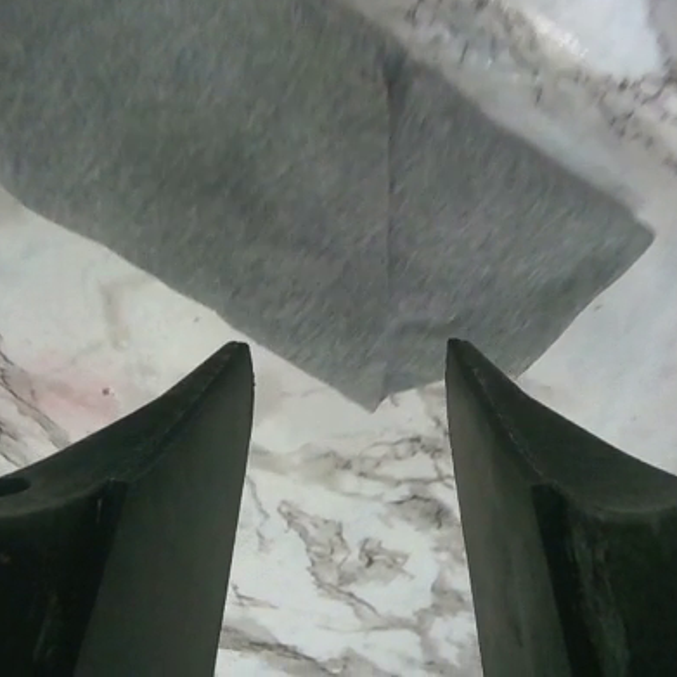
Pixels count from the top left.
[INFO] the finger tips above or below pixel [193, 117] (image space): below
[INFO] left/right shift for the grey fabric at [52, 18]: left 65 mm
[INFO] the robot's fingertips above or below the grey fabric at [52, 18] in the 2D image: below
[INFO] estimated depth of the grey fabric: 150 mm
